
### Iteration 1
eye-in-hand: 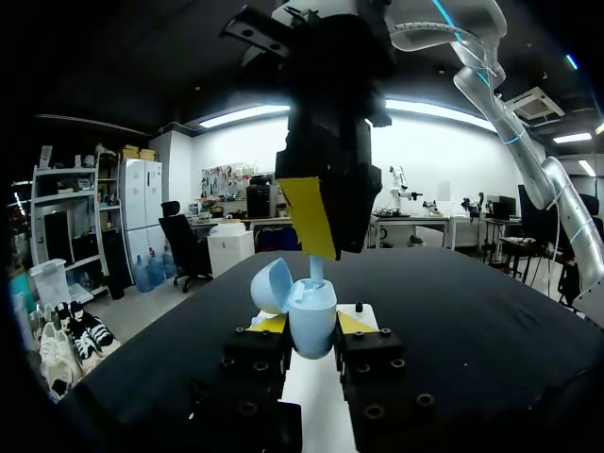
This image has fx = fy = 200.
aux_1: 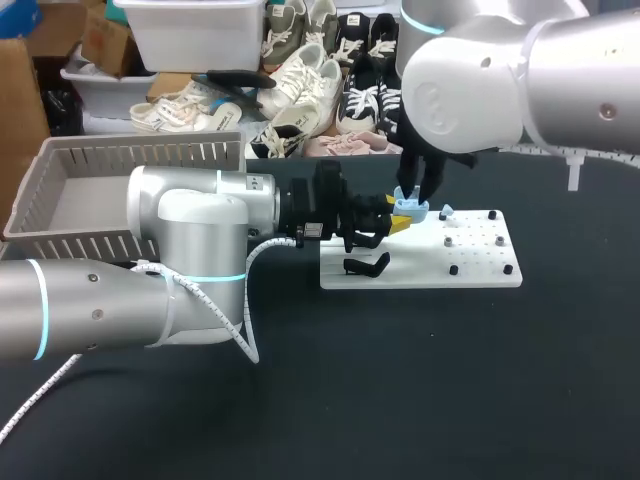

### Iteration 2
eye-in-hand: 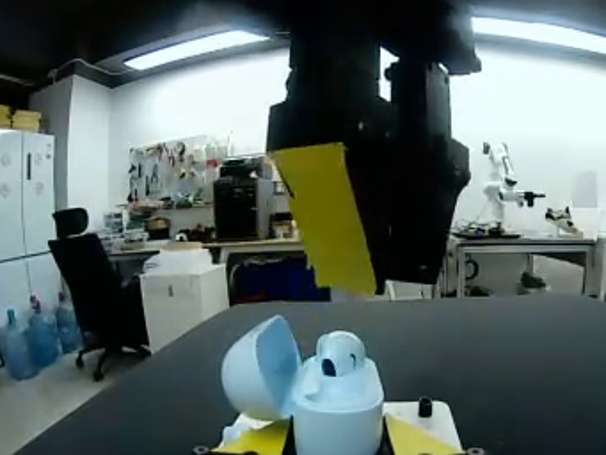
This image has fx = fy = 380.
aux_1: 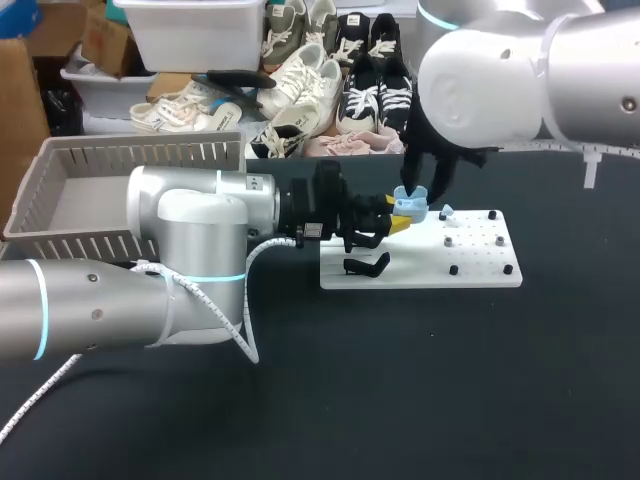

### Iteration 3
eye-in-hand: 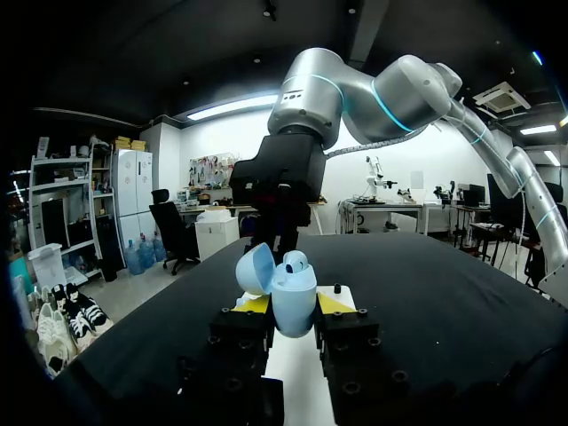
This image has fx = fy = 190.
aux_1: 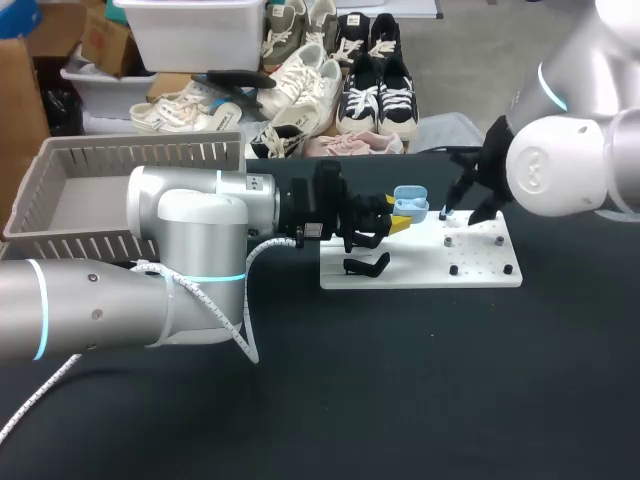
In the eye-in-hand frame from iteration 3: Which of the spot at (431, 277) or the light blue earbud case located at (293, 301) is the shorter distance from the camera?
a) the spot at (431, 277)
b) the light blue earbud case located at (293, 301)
b) the light blue earbud case located at (293, 301)

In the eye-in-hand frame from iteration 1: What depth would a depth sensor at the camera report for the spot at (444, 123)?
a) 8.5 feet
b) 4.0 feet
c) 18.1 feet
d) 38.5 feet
a) 8.5 feet

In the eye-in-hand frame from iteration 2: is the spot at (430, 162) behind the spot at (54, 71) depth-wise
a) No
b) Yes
a) No

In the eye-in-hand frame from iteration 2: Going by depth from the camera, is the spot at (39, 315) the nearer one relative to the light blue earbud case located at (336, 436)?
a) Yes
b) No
b) No

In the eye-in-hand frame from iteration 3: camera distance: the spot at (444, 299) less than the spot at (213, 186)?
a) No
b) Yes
b) Yes

